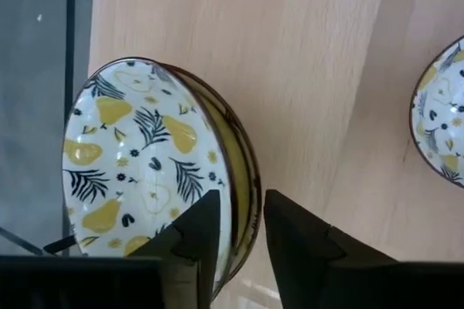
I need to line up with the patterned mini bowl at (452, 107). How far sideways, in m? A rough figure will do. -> Right: 0.19 m
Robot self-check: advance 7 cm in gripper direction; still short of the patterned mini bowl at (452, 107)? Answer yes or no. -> Yes
